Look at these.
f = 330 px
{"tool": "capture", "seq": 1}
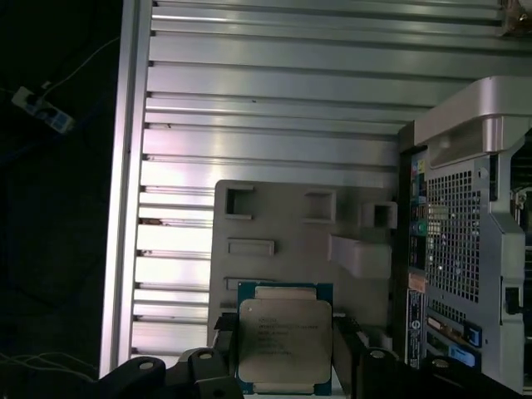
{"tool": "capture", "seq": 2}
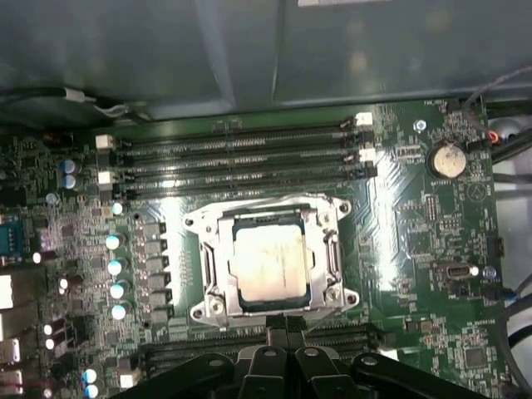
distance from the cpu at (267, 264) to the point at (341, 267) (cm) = 4.5
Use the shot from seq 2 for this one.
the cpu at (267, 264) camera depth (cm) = 19.5
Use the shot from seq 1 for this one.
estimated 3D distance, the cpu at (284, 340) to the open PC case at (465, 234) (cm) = 21.7
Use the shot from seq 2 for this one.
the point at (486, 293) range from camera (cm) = 20.1
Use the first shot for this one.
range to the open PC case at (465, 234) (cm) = 28.2
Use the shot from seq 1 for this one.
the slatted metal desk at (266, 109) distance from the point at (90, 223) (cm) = 101.9
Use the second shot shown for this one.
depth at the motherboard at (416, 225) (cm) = 20.4
